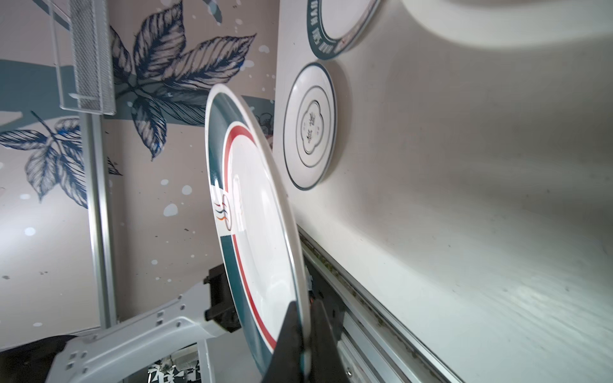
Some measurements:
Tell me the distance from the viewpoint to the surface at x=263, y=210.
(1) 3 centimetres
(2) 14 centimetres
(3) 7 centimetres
2
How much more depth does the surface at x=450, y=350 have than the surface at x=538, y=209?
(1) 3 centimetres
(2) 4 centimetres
2
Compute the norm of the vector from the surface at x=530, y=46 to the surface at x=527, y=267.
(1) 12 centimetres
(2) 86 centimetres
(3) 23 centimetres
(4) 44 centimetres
1
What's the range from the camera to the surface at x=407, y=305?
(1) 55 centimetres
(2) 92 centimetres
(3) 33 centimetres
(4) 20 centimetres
4
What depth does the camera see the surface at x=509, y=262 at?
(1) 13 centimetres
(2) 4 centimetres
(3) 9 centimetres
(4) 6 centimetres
1
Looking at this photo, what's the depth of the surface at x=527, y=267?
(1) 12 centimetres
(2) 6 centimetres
1
